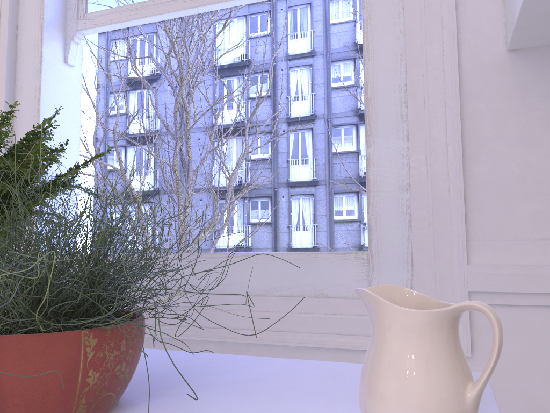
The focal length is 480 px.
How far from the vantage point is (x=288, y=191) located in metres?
4.71

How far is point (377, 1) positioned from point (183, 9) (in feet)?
2.05

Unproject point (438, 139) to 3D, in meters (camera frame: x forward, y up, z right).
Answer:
(1.06, 0.15, 0.36)

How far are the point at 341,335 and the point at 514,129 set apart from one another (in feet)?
1.92

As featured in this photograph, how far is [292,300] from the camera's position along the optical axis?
3.75 feet

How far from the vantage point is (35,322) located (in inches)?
19.8

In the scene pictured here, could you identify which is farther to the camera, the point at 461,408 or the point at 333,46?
the point at 333,46

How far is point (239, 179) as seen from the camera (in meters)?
4.89

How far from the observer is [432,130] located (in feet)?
3.48

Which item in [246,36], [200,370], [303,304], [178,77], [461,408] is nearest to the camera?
[461,408]

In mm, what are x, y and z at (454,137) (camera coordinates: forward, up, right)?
(1040, 150, 391)

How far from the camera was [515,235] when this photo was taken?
3.26ft

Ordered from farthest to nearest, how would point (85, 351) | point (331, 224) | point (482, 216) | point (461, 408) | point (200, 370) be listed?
point (331, 224), point (482, 216), point (200, 370), point (85, 351), point (461, 408)

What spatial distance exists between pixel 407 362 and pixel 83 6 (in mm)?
1633

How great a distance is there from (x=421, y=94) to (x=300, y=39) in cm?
398

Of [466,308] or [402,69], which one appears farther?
[402,69]

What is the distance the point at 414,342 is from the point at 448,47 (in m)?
0.82

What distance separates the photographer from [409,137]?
108cm

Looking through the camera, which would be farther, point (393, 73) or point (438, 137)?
point (393, 73)

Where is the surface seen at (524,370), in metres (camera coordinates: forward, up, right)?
(0.97, -0.33, 0.51)

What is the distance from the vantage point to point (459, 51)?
1062 mm

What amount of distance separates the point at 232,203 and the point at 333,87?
6.12 ft

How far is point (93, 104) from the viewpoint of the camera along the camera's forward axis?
314 cm
